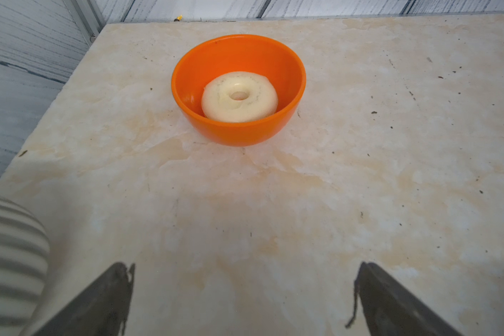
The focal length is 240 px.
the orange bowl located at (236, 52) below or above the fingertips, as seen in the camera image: above
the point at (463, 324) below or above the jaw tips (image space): below
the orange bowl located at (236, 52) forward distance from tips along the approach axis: 0.18 metres
